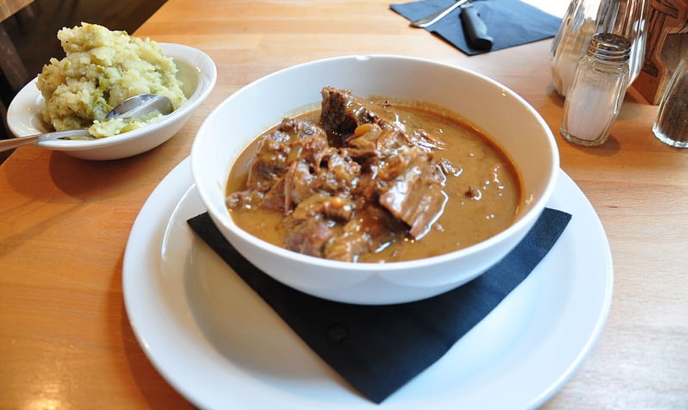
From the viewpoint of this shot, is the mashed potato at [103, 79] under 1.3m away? yes
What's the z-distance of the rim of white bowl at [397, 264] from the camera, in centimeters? about 30.1cm
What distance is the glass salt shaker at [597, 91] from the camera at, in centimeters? about 49.2cm
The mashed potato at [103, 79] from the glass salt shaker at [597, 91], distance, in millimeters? about 386mm
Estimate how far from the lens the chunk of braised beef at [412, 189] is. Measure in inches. about 14.6in
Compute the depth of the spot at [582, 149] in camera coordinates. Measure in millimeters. about 506mm
